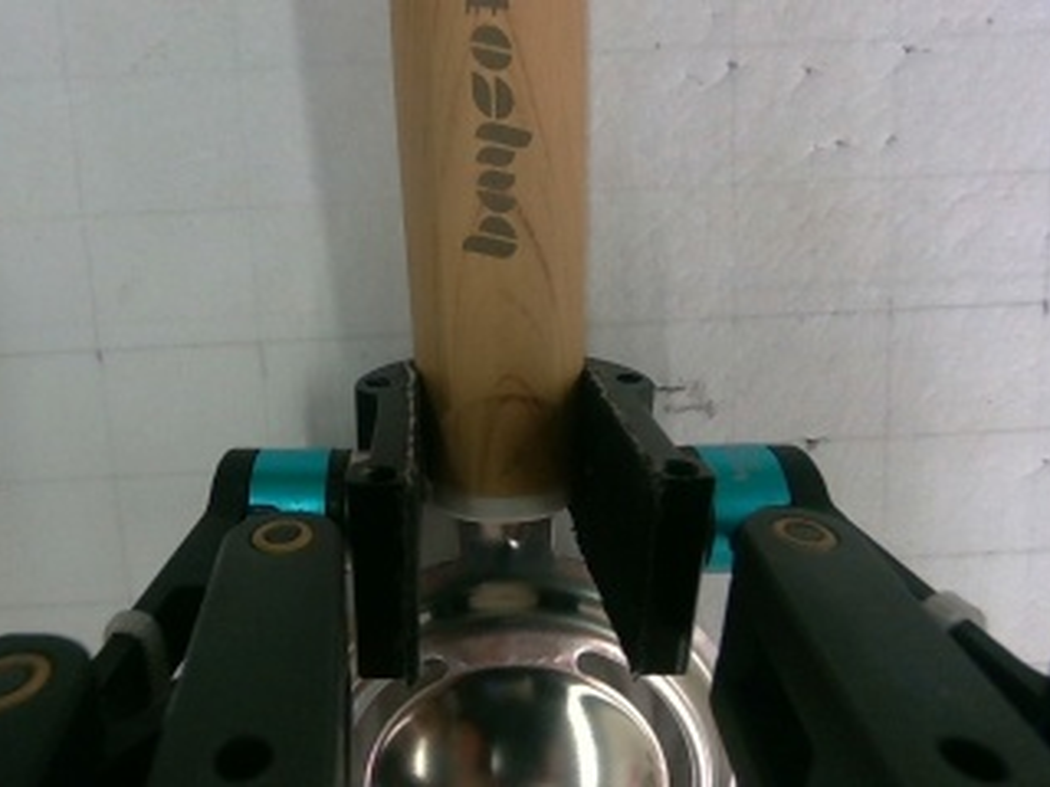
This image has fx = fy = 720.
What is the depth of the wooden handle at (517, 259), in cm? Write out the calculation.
True size ~ 2.0 cm
Edges: (408, 259), (582, 259)
Size in the image = 582 - 408 = 174 px
Distance from the camera = focal length * true size / size in the image = 720 * 2.0 / 174 = 8.3 cm
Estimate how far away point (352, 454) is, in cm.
7.8
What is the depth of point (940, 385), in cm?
11.2
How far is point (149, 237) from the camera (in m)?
0.106
